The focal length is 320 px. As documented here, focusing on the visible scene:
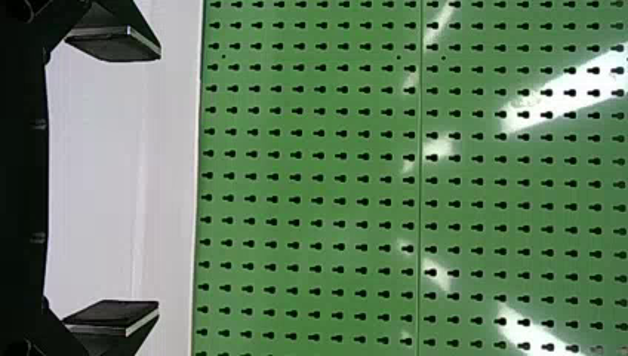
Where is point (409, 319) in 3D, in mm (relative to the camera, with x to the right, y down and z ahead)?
(198, 292, 670)

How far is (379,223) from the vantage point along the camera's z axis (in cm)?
68.6

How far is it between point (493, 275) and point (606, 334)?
0.245 metres

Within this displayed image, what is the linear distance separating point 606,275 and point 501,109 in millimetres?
403

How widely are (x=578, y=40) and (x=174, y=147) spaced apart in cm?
89.0

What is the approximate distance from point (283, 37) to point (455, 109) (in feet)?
1.362

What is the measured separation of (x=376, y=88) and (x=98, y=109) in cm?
52.7

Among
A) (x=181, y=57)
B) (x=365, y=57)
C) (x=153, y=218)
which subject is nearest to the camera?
(x=153, y=218)

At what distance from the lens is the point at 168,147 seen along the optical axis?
61.6 cm

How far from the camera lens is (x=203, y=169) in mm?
716

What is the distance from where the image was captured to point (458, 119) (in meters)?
0.695

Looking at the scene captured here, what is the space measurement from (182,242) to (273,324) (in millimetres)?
258

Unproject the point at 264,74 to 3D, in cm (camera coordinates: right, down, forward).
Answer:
(-11.6, -24.0, 72.3)

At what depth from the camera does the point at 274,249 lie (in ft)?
2.283

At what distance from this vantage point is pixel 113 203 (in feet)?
1.674

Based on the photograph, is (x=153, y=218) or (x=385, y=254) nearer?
(x=153, y=218)

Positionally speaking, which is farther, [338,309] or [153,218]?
[338,309]

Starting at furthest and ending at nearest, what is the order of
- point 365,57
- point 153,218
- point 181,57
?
point 365,57 > point 181,57 > point 153,218

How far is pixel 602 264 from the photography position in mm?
654

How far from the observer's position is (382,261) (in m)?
0.681

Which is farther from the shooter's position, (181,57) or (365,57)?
(365,57)

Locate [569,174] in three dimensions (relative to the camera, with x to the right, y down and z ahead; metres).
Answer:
(0.541, -0.014, 0.673)

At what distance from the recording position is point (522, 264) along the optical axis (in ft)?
2.180
